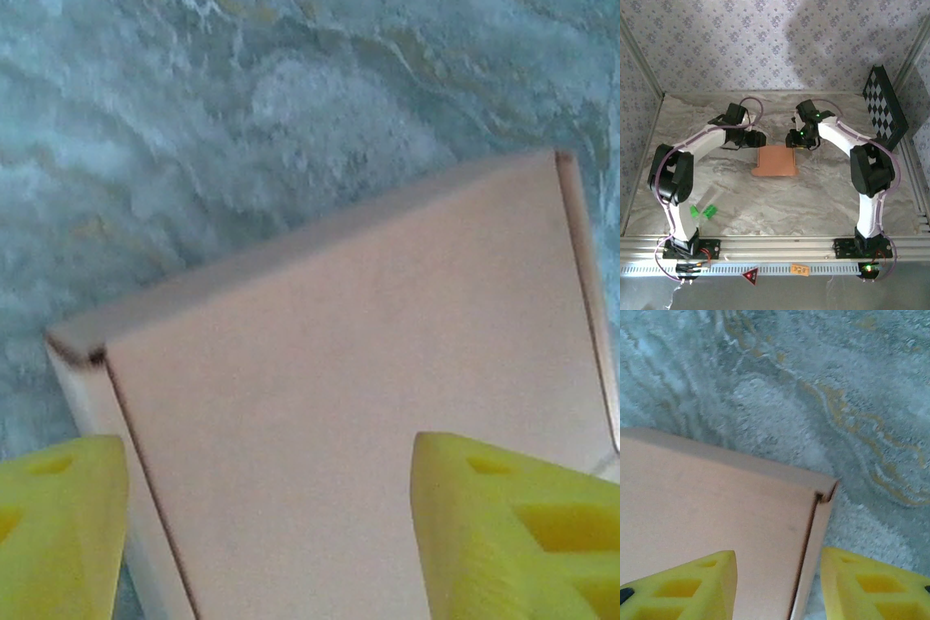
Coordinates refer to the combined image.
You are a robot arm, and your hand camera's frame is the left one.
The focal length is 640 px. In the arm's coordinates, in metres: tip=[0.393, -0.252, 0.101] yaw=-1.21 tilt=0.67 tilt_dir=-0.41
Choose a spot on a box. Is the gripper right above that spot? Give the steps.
Box: pixel (381, 346)
Going straight down, the gripper lands at: (170, 407)
Gap right in the picture: about 0.054 m
Gap up in the picture: about 0.007 m
Picture right, in the arm's axes = (cos(yaw), sin(yaw)) = (cos(-1.21), sin(-1.21)) = (0.353, -0.936)
Picture up, in the arm's axes = (-sin(yaw), cos(yaw)) = (0.936, 0.353)
Move = gap right * picture right + gap up * picture up = 0.054 * (0.353, -0.936) + 0.007 * (0.936, 0.353) = (0.026, -0.048) m
Goal = tip + move = (0.393, -0.252) + (0.026, -0.048) = (0.419, -0.300) m
Distance to move = sqrt(0.026^2 + (-0.048)^2) = 0.055 m
Lined up (within 0.02 m)? 0.055 >= 0.02, so no
